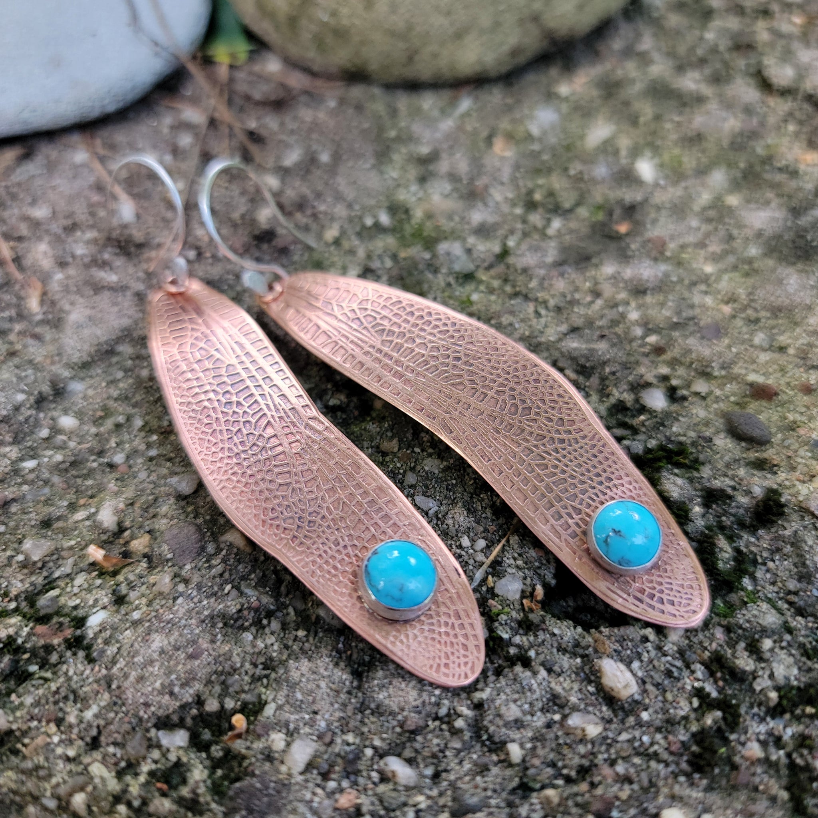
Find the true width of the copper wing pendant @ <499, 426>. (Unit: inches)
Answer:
I'd say 0.5 inches.
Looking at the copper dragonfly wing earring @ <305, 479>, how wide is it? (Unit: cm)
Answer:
About 1.3 centimeters, judging by the image.
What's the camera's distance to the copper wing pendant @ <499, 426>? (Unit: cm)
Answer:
I'd say 10.1 centimeters.
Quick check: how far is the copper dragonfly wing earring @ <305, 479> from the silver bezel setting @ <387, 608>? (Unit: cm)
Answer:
roughly 1.6 centimeters
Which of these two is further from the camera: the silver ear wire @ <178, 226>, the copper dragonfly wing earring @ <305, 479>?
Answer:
the silver ear wire
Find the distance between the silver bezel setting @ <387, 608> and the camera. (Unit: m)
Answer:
Estimated at 0.091 meters.
